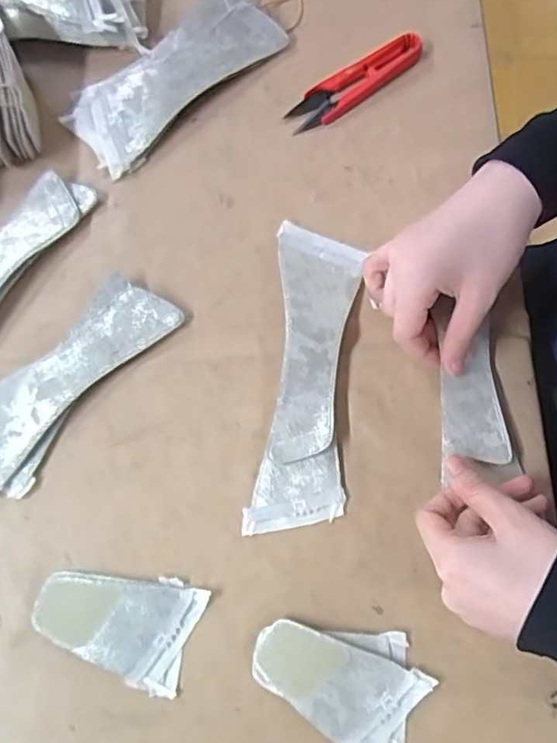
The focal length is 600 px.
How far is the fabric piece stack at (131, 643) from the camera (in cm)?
36.4
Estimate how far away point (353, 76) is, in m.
0.452
